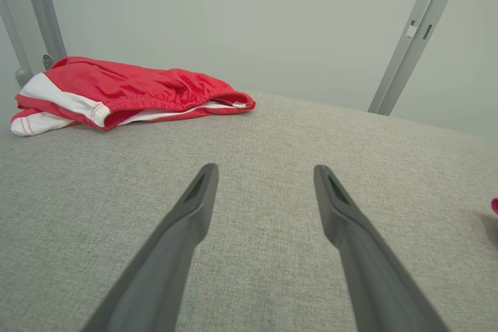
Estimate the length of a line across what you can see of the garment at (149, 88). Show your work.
Actual span ≈ 26.8 cm
Edges: (15, 98), (227, 83)
Apparent span = √((227 − 15)² + (98 − 83)²) = 213 px
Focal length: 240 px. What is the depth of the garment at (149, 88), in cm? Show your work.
Distance from the camera = focal length × actual span ÷ apparent span = 240 × 26.8 ÷ 213 = 30.2 cm
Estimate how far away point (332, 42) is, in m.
0.625
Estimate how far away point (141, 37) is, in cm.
68.1
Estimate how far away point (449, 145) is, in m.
0.350
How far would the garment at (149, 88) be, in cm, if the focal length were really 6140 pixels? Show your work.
Distance from the camera = focal length × actual span ÷ apparent span = 6140 × 26.8 ÷ 213 = 772.5 cm
